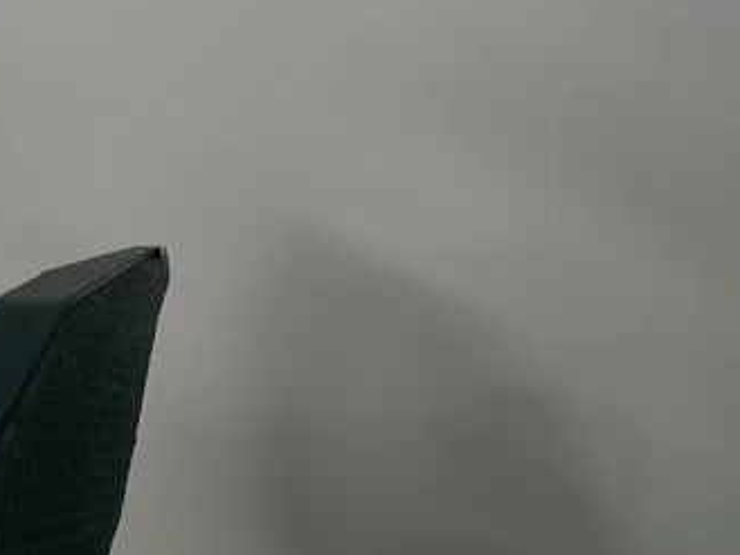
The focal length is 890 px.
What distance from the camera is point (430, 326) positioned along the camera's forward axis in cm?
12.6

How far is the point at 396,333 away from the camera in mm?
125

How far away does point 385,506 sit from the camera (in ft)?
0.36

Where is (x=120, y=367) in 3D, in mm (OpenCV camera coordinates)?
(-24, 9, 87)

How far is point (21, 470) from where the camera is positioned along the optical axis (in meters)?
0.07

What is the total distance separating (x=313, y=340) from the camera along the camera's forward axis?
0.404 ft

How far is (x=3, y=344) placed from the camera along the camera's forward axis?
70mm

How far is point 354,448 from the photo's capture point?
4.53 inches

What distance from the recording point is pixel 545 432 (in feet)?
0.38

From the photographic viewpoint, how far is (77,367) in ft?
0.25
